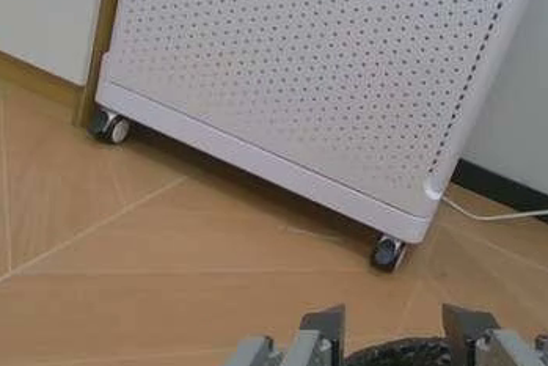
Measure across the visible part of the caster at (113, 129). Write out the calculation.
True span ~ 5.8 cm
Edges: (91, 120), (127, 135)
Span in the image = sqrt((127 - 91)**2 + (135 - 120)**2) = 39 px
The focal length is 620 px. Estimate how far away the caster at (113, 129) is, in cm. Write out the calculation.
Depth = focal length * true span / span in the image = 620 * 5.8 / 39 = 92.2 cm
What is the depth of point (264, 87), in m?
0.882
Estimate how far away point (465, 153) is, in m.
1.341
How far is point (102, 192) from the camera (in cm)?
85.0
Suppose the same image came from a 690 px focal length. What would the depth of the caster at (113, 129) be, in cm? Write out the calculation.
Depth = focal length * true span / span in the image = 690 * 5.8 / 39 = 102.6 cm
